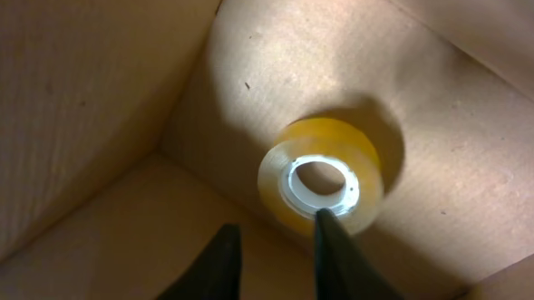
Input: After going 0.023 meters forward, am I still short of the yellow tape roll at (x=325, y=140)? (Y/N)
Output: Y.
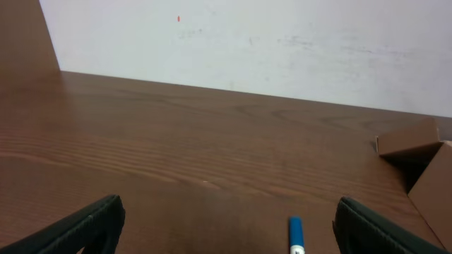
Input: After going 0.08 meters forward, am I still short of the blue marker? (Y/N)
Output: Y.
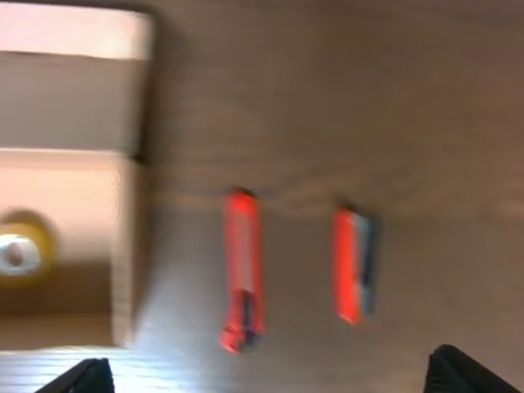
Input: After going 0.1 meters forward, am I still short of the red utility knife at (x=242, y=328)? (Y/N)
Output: Y.
